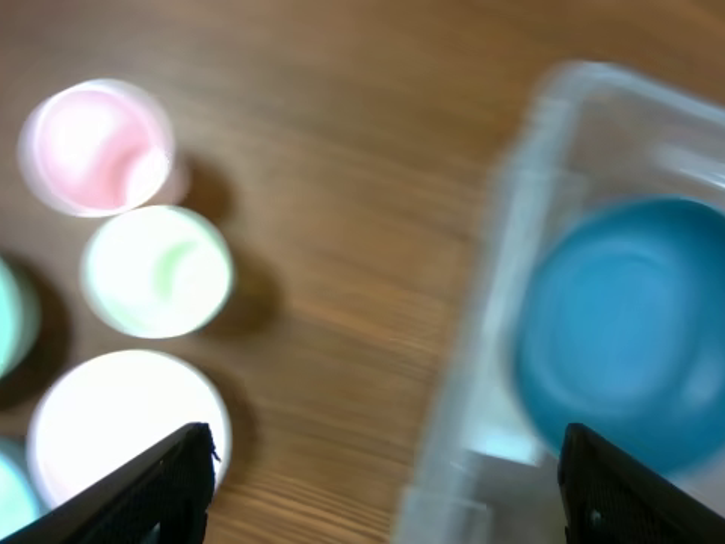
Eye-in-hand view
The spot at pixel (x=126, y=438) or the spot at pixel (x=174, y=451), which one's closer?
spot at pixel (x=174, y=451)
Can you tell how far the spot at pixel (x=133, y=299) is from the camera (mm)? Leave out the unit.
325
Checking: how far is the spot at pixel (x=126, y=438) from the spot at pixel (x=582, y=174) (mm)? Leave out the unit.
411
Quick one: depth of the spot at pixel (x=506, y=162) (mm)? Leave out the unit.
400
Quick one: depth of the spot at pixel (x=650, y=349) (mm)? Leave out the unit.
377
At what distance from the camera does the spot at pixel (x=582, y=174) appear (mm)? Leave out the unit.
401
